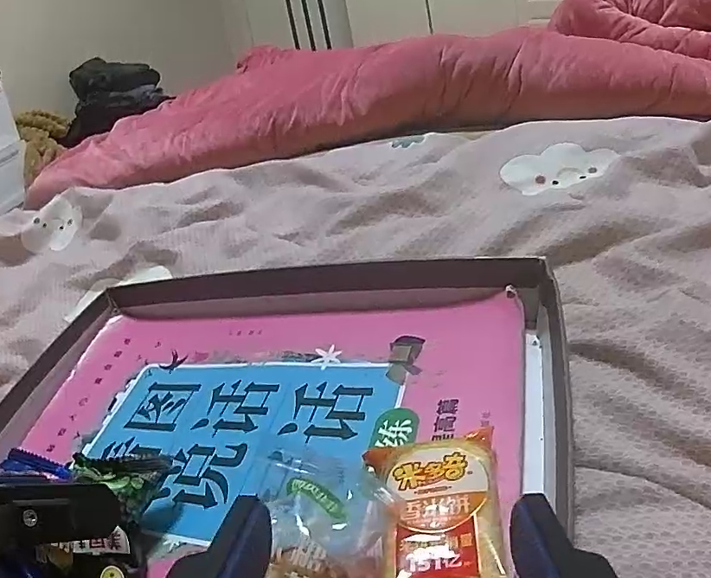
closer to camera (the spot at <78, 2> vs the candy bag @ <315, 568>) - The candy bag @ <315, 568>.
